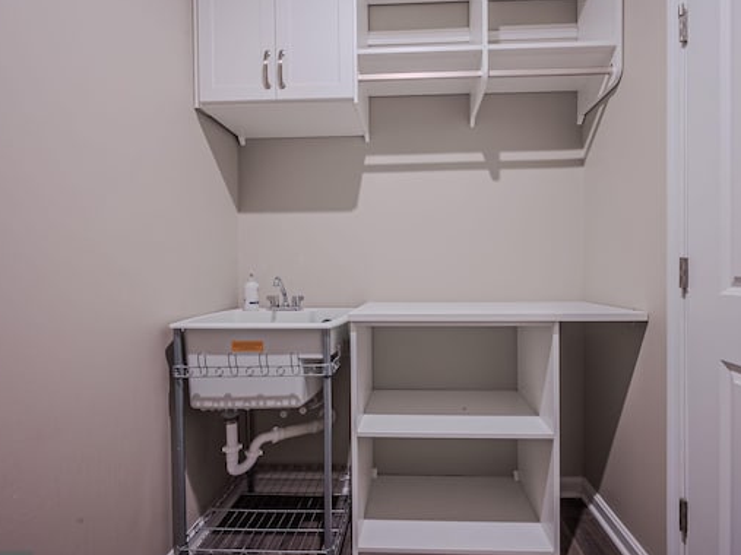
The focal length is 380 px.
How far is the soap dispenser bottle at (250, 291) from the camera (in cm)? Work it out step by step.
Endpoints: (250, 273), (251, 310)
Physical size ~ 16.6 cm
Size in pixels = sqrt((251 - 250)**2 + (310 - 273)**2) = 37 px
Distance from the camera = focal length * physical size / size in pixels = 380 * 16.6 / 37 = 170.5 cm
